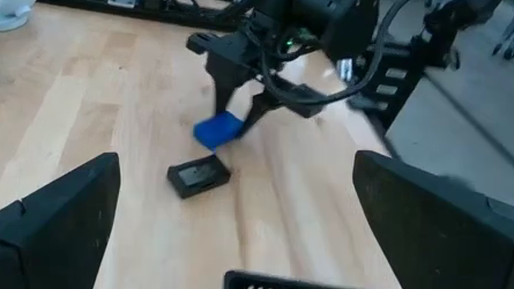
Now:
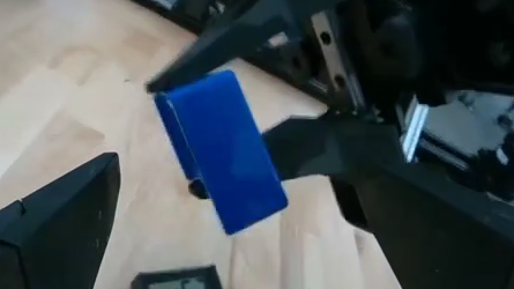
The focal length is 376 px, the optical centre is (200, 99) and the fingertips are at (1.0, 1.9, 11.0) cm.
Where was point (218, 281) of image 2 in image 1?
[220, 162]
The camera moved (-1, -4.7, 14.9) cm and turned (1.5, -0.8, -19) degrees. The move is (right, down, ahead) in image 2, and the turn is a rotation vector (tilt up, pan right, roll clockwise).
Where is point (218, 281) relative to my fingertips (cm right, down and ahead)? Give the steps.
Same point in image 1: (220, 162)
Lens distortion: small
Without the rotation = (220, 162) rotated by (-1.5, 0.8, 19) degrees = (202, 176)
Disparity in y = 176 - 281 = -105 px
Pixels from centre = 176 - 99 = 77 px
Depth = (focal length × move down - pixels from centre × move ahead) / disparity = (376 × (-4.7) - 77 × 14.9) / (-105) = (-1767.2 - 1147.3) / (-105) = -2914.5 / (-105) = 27.8 cm
Right of the camera ≈ 1.4 cm
Down from the camera ≈ 13.6 cm
From the fingertips = (right, down, depth) - fingertips = (1.4, 13.6, 27.8) - (1.0, 1.9, 11.0) = (0.4, 11.7, 16.8) cm
Is that point where the fingertips would close? no
